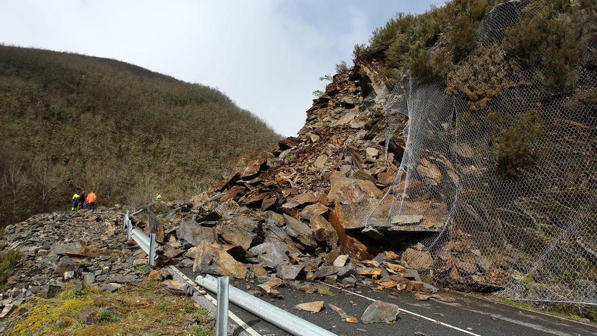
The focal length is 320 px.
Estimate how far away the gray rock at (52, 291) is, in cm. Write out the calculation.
Opposite edges: (40, 290), (61, 291)
Real size ≈ 32.4 cm
Apparent size = √((61 − 40)² + (291 − 290)²) = 21 px
Distance from the camera = focal length × real size ÷ apparent size = 320 × 32.4 ÷ 21 = 493.7 cm
